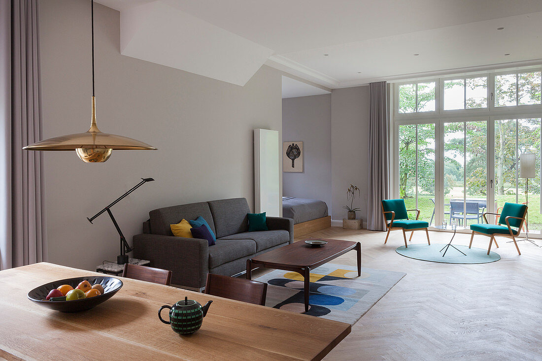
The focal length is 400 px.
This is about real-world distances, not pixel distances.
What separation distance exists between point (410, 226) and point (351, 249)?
7.56 ft

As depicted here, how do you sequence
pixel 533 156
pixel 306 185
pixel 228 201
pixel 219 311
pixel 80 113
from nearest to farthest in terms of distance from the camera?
pixel 219 311, pixel 80 113, pixel 228 201, pixel 533 156, pixel 306 185

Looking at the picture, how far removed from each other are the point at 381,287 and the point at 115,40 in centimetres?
392

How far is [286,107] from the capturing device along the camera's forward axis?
9.76 meters

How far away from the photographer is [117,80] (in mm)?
4273

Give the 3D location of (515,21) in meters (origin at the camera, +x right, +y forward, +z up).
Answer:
(2.98, 4.92, 1.94)

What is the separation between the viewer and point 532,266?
535cm

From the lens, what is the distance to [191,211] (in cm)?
491

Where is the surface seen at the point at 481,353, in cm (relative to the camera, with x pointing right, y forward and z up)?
(151, 288, -124)

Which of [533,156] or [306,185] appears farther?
[306,185]

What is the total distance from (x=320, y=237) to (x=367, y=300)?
3.32m

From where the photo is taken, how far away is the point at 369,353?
9.56 ft

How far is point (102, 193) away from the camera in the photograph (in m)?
4.13

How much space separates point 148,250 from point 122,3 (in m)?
2.55

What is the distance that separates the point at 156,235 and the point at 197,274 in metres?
0.71

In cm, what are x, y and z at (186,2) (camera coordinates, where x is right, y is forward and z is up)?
(-84, 399, 177)

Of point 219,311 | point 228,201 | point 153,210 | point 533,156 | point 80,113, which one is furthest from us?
point 533,156

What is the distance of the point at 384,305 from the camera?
155 inches

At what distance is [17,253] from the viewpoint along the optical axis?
10.6ft

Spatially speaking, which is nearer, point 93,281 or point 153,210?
point 93,281

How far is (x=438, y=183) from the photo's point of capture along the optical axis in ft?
26.3

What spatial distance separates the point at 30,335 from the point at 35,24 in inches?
110

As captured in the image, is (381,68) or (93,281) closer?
(93,281)
